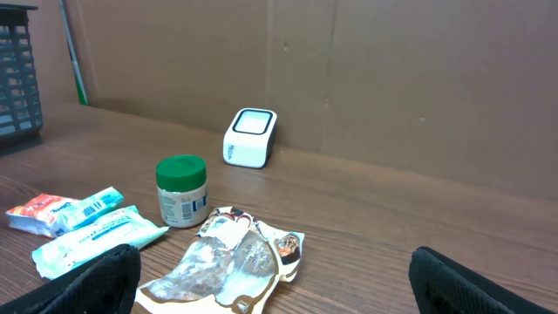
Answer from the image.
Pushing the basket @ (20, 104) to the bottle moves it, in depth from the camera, closer
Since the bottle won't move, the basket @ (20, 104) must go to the right in the image to meet it.
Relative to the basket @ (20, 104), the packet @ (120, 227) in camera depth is closer.
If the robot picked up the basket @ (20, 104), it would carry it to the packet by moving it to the right in the frame.
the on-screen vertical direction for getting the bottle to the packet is down
